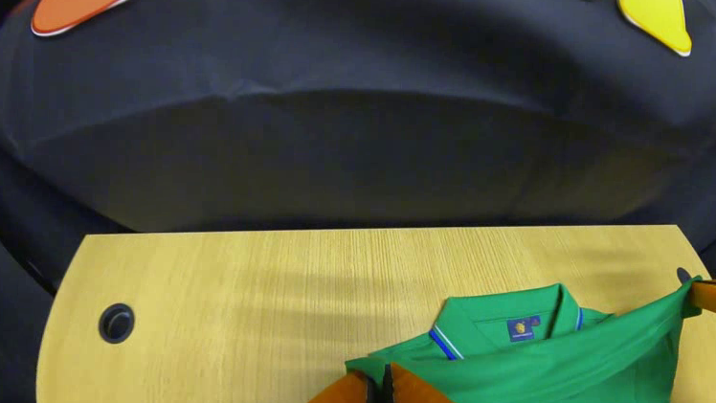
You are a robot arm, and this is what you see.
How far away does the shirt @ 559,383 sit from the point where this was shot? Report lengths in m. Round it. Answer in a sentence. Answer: The distance from the camera to the shirt @ 559,383 is 0.18 m.
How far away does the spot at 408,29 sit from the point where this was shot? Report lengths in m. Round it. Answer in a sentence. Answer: The distance from the camera to the spot at 408,29 is 0.20 m.
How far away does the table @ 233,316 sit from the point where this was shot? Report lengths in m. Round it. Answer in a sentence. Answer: The distance from the camera to the table @ 233,316 is 0.27 m.
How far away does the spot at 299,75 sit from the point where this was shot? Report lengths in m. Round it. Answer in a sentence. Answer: The distance from the camera to the spot at 299,75 is 0.23 m.
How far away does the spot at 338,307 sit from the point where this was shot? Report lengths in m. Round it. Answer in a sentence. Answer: The distance from the camera to the spot at 338,307 is 0.28 m.
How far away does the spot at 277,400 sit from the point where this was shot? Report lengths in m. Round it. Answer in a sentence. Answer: The distance from the camera to the spot at 277,400 is 0.20 m.
